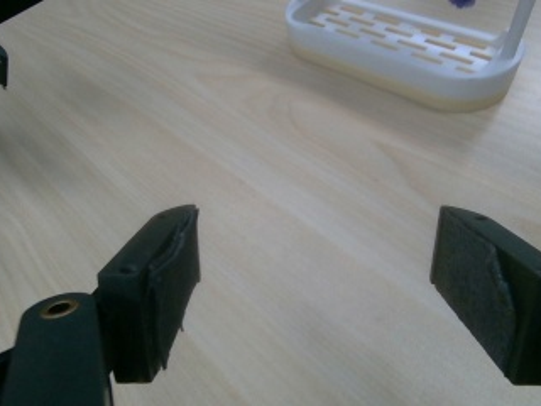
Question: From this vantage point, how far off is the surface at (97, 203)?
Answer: 23.6 centimetres

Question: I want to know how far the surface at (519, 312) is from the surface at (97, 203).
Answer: 23.1 centimetres

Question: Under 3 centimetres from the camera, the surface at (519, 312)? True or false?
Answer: False

